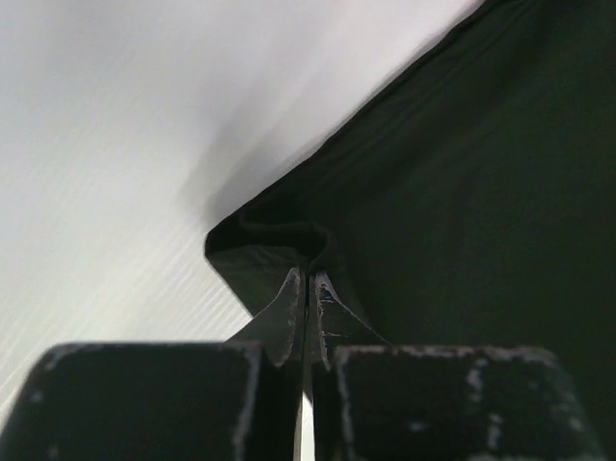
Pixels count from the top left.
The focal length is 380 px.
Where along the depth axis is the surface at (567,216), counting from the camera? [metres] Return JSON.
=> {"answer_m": 0.241}
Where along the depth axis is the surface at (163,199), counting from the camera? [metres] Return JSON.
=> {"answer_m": 0.214}
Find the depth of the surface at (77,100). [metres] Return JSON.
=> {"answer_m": 0.199}
